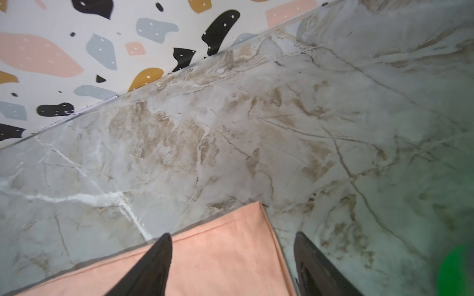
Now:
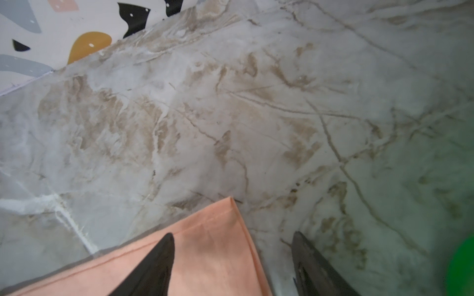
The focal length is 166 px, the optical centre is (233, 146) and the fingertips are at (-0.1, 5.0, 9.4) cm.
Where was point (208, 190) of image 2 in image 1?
[240, 195]
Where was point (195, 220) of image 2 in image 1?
[229, 219]
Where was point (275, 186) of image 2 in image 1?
[296, 194]
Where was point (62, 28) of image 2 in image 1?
[131, 66]
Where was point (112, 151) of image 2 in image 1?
[165, 160]
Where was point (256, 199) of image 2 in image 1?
[280, 204]
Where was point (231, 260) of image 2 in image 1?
[259, 253]
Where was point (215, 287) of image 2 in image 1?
[245, 273]
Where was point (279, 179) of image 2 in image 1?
[299, 189]
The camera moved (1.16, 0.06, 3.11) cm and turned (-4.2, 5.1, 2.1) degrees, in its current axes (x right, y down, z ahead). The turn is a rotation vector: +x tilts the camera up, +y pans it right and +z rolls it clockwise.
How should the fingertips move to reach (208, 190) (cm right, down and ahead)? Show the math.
In image 1: (240, 195)
Lens distortion: small
Corrected for the turn = (240, 195) rotated by (4.2, -5.1, -2.1) degrees = (227, 182)
Parallax in x = 227 - 208 = 19 px
Pixels from centre = 227 - 233 = -6 px
Depth = (focal length · move right - pixels from centre · move ahead) / parallax = (166 · 1.16 - (-6) · 3.11) / 19 = (192.56 - (-18.66)) / 19 = 211.22 / 19 = 11.1 cm
Right of the camera ≈ -1.7 cm
Down from the camera ≈ 2.8 cm
From the fingertips = (right, down, depth) - fingertips = (-1.7, 2.8, 11.1) - (-0.1, 5.0, 9.4) = (-1.6, -2.2, 1.7) cm
Is that point where the fingertips would close? no
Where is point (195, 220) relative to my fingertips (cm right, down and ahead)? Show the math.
In image 1: (229, 219)
Lens distortion: small
Corrected for the turn = (229, 219) rotated by (4.2, -5.1, -2.1) degrees = (217, 206)
Parallax in x = 217 - 195 = 22 px
Pixels from centre = 217 - 233 = -16 px
Depth = (focal length · move right - pixels from centre · move ahead) / parallax = (166 · 1.16 - (-16) · 3.11) / 22 = (192.56 - (-49.76)) / 22 = 242.32 / 22 = 11.0 cm
Right of the camera ≈ -2.5 cm
Down from the camera ≈ 4.6 cm
From the fingertips = (right, down, depth) - fingertips = (-2.5, 4.6, 11.0) - (-0.1, 5.0, 9.4) = (-2.4, -0.4, 1.6) cm
Is that point where the fingertips would close? no
